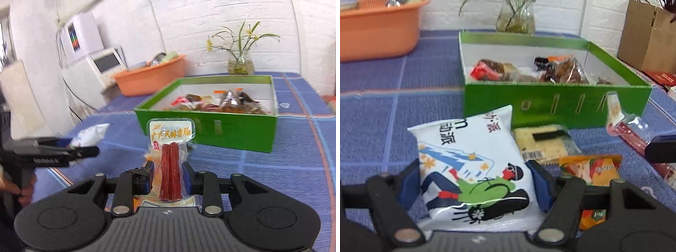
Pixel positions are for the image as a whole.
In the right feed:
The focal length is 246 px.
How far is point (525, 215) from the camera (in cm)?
11.2
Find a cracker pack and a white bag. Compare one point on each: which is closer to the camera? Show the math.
Cracker pack: pixel (544, 142), depth: about 27.6 cm
White bag: pixel (473, 165), depth: about 13.0 cm
Compare the depths: 13.0 < 27.6
Answer: white bag
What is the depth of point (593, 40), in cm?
84.4
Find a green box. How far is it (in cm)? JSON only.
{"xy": [554, 103], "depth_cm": 29.2}
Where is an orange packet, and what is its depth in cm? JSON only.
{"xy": [591, 168], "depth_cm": 21.6}
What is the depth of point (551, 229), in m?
0.061
